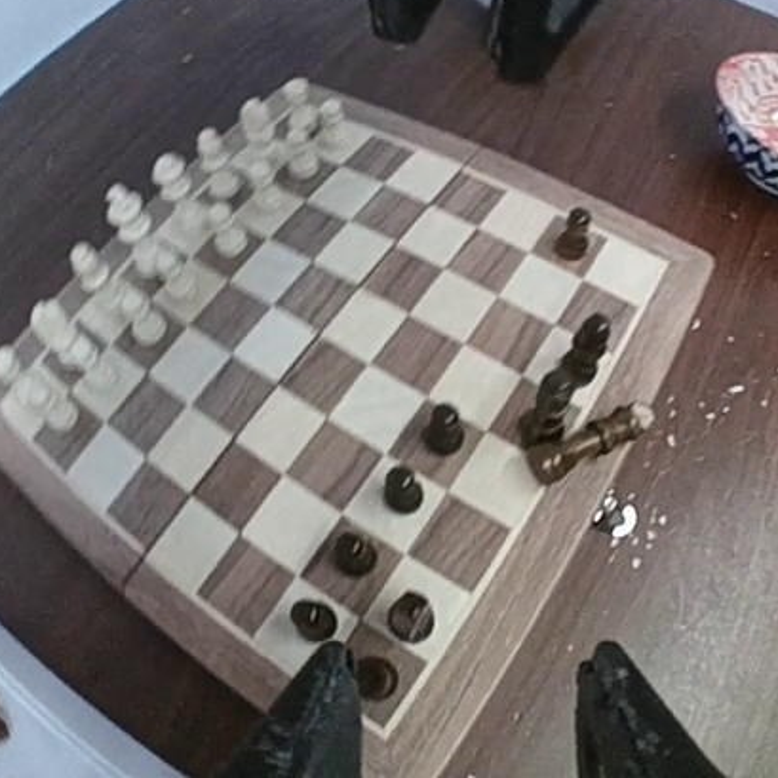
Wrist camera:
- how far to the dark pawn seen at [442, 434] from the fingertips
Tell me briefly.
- It's 156mm.
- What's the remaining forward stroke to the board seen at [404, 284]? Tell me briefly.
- About 221mm.
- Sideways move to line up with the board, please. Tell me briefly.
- 31mm to the left or so.
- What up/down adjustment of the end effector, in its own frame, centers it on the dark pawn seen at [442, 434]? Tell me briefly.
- It's 49mm down.
